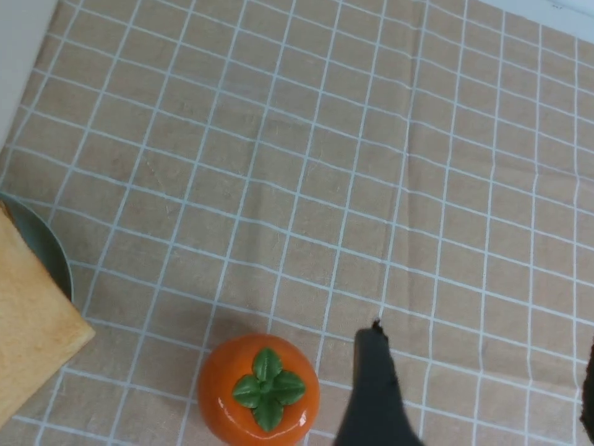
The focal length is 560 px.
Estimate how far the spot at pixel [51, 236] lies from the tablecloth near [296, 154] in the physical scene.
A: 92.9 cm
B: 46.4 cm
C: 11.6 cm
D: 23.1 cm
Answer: D
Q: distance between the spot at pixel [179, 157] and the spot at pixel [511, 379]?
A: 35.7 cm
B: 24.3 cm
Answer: A
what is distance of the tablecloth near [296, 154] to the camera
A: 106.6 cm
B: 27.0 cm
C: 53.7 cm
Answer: C
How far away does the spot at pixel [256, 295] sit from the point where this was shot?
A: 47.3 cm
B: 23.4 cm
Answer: A
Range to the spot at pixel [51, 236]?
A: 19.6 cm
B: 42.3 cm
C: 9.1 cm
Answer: B
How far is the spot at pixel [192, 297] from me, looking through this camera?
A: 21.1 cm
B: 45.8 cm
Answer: B
